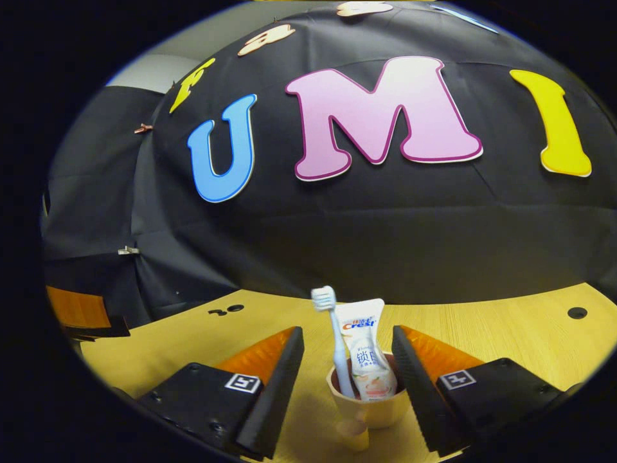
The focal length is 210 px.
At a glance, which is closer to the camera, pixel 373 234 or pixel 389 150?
pixel 389 150

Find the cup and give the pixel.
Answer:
(369, 408)

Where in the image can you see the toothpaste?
(365, 350)

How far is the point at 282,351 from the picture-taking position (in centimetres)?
10.9

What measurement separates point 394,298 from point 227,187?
527 millimetres

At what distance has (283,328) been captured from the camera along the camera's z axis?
404mm

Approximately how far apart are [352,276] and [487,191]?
0.344m

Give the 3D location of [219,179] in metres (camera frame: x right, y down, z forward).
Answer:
(-0.256, -0.166, 0.530)

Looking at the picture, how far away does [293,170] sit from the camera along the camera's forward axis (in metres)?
0.422

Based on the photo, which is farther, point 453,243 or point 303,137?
point 303,137

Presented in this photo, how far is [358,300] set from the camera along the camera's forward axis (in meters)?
0.467

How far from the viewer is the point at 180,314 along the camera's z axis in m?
0.517

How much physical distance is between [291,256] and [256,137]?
34.5cm

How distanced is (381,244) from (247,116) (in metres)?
0.485

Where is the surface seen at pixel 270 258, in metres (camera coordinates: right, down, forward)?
(-0.104, 0.082, 0.557)

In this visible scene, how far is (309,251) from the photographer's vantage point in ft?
1.563

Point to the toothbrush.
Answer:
[335,341]

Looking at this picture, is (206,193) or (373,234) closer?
(373,234)

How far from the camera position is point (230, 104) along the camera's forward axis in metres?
0.467

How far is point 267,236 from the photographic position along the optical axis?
52.5 cm
